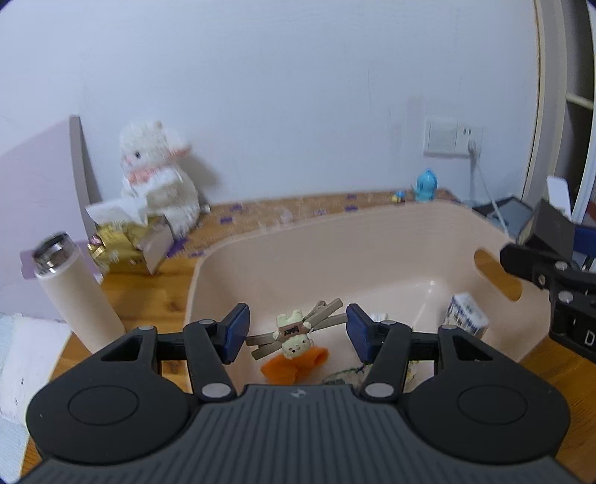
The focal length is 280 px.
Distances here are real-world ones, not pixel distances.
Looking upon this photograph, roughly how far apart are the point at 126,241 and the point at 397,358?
45.2cm

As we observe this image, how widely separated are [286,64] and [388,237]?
0.39 metres

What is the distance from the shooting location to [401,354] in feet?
0.25

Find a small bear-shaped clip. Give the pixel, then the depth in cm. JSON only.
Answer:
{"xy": [294, 331], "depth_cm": 14.2}

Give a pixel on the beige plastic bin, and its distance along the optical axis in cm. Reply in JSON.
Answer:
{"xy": [372, 238], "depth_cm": 29.7}

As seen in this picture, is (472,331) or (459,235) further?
(459,235)

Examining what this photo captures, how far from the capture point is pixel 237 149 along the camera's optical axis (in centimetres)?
54.4

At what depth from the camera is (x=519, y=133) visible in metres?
0.54

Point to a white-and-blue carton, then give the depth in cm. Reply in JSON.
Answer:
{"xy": [465, 317], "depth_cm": 22.3}

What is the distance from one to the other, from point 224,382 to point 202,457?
0.03 meters

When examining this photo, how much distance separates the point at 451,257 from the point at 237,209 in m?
0.42

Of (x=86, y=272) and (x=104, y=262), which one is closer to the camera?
(x=86, y=272)

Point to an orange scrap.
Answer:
(294, 362)

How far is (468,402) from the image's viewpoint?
0.05 metres

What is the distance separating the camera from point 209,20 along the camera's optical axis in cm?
38.5

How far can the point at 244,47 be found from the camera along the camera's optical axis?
0.43 m

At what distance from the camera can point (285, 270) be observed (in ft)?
0.94

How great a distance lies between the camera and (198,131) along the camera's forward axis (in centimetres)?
51.3

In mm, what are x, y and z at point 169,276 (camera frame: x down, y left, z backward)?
(54, 202, -402)

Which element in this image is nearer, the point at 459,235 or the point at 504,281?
the point at 459,235

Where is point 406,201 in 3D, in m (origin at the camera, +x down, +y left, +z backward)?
(-0.086, -0.230, -0.558)
